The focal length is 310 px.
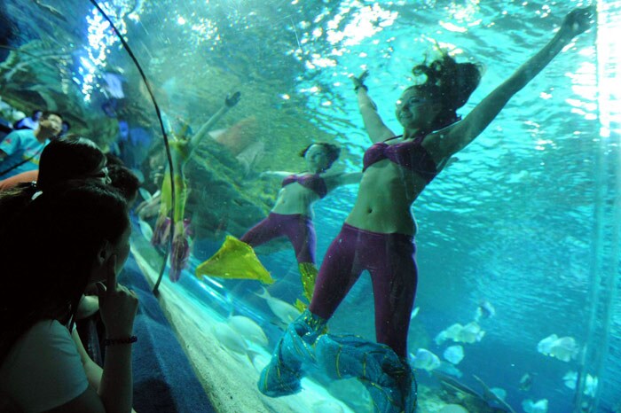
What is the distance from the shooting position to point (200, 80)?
167 inches

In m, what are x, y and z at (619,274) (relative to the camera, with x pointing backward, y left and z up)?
(-3.13, -3.11, -0.68)

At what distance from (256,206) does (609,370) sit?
859cm

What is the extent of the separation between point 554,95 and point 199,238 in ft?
13.9

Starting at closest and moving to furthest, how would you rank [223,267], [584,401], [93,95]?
[584,401] < [223,267] < [93,95]

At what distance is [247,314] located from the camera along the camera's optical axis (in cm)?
370

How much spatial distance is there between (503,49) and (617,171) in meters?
1.30

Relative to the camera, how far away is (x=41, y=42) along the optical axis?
19.4 feet

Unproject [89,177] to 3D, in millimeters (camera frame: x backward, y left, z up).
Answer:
(-1463, 1041, 136)

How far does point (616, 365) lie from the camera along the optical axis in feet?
24.3

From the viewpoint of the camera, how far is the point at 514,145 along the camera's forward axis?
9.46ft

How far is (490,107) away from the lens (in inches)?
76.2

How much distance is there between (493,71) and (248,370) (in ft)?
10.9

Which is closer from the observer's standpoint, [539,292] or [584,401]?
[584,401]

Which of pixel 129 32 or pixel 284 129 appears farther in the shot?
pixel 129 32

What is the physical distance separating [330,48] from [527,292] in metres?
6.59

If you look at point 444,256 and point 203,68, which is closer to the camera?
point 203,68

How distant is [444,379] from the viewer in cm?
621

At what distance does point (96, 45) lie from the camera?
5.30 m

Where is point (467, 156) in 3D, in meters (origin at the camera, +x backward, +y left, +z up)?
(-3.03, -1.53, 0.49)

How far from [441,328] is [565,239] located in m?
25.1

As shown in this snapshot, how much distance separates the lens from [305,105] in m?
3.43

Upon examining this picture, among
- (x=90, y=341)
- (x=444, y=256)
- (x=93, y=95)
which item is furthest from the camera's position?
(x=444, y=256)
